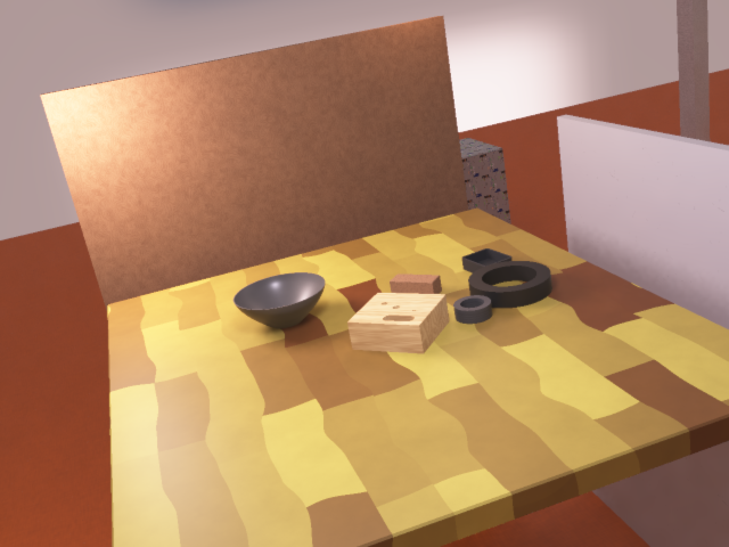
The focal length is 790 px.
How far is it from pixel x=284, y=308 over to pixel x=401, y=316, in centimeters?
17

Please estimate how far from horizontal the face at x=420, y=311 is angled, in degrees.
1

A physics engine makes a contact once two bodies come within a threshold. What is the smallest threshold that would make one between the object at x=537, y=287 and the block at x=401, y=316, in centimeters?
6

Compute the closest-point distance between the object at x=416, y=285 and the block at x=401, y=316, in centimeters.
7

